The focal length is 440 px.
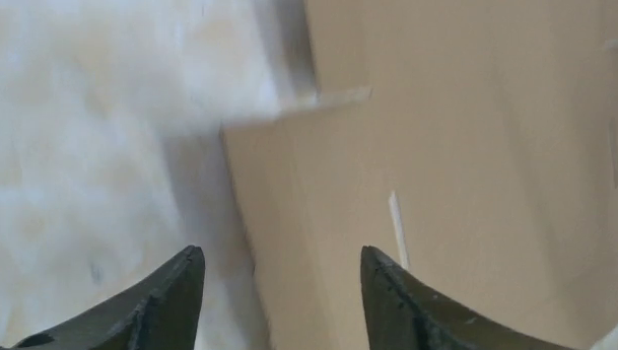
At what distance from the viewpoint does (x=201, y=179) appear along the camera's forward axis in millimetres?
207

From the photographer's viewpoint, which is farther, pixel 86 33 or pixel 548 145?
pixel 548 145

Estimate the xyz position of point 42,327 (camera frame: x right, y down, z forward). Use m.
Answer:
(-0.111, 0.063, 0.170)

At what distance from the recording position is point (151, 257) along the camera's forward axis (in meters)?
0.194

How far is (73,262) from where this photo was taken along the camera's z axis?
0.177 metres

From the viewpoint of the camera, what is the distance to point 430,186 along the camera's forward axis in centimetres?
28.4

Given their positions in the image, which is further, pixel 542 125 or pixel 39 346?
pixel 542 125

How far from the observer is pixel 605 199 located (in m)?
0.392

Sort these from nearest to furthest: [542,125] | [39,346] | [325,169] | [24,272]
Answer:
[39,346] → [24,272] → [325,169] → [542,125]

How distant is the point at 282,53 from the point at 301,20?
0.073ft

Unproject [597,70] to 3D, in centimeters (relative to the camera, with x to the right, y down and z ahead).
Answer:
(24.0, -8.7, 38.5)

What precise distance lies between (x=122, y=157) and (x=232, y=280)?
0.259 feet

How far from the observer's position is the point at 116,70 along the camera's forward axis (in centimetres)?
18.8

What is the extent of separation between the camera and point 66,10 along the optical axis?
17.9 cm

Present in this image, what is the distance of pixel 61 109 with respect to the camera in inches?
6.95

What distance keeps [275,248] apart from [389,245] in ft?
0.252

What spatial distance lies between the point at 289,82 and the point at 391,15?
83 mm
